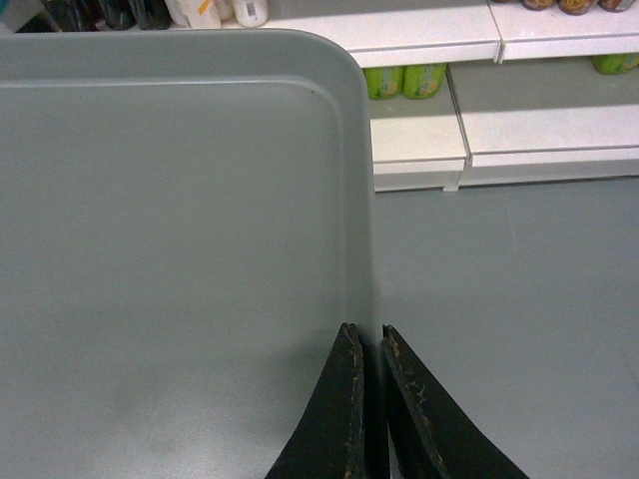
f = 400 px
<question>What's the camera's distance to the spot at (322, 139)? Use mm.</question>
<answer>142</answer>
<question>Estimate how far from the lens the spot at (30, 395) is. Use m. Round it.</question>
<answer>0.10</answer>
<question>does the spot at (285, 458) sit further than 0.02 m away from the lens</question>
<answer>yes</answer>
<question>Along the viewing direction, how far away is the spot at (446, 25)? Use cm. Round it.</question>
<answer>79</answer>
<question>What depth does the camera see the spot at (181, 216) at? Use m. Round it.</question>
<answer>0.13</answer>
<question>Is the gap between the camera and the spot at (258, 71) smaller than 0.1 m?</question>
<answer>no</answer>
